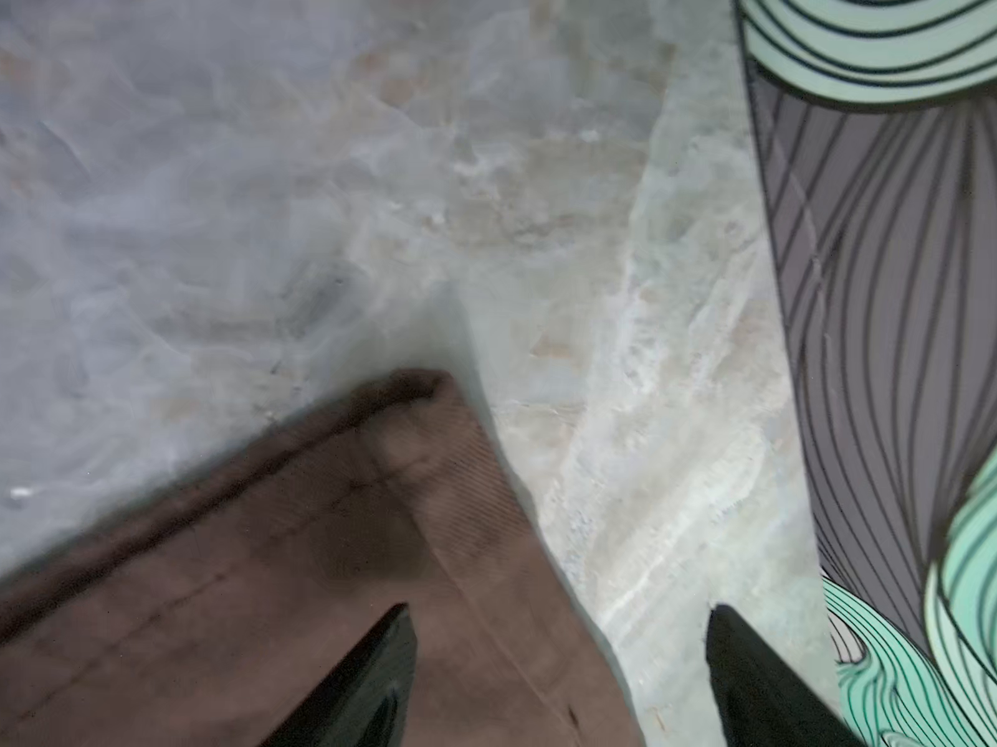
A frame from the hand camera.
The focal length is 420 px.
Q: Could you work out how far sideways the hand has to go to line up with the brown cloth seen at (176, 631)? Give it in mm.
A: left: 78mm
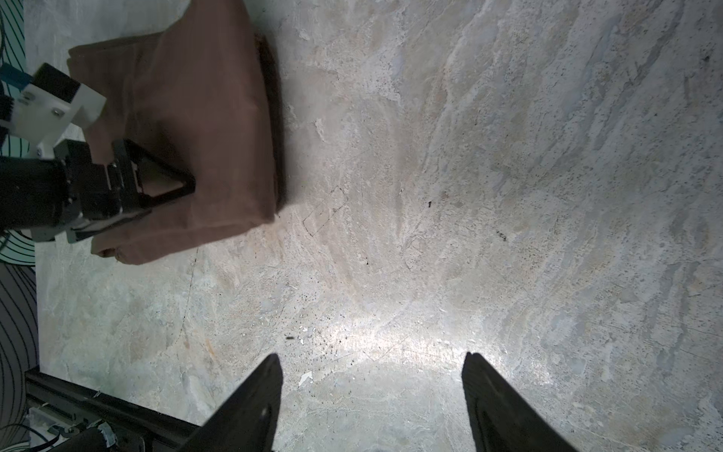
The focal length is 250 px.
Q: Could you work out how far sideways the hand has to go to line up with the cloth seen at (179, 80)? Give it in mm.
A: left: 211mm
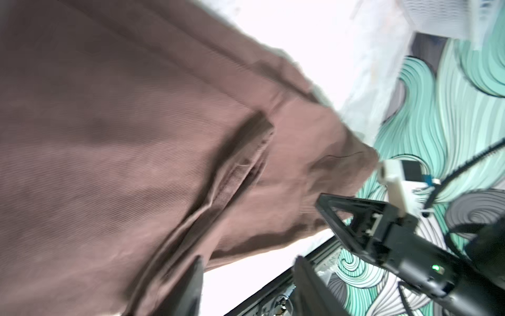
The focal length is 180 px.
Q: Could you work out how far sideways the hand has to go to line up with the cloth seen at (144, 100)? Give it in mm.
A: left: 68mm
